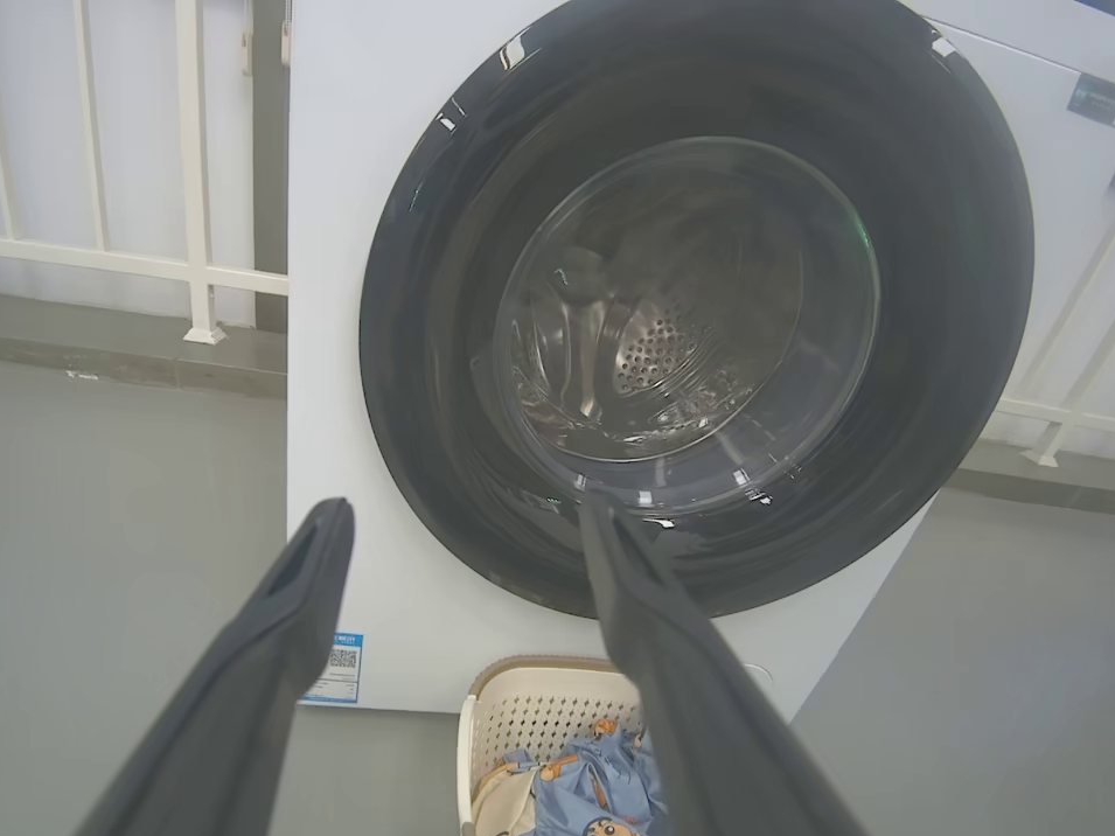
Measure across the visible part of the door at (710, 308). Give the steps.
Physical span ≈ 45.4 cm
Edges: (360, 308), (1026, 308)
Apparent span = 1026 - 360 = 666 px
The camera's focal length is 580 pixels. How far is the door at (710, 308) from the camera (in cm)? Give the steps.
Depth = focal length × physical span / apparent span = 580 × 45.4 / 666 = 39.5 cm
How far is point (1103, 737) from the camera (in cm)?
74.2
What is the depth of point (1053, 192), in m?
0.399
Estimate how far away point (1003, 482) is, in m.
1.258
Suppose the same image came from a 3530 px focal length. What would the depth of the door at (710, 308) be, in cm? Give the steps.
Depth = focal length × physical span / apparent span = 3530 × 45.4 / 666 = 240.6 cm
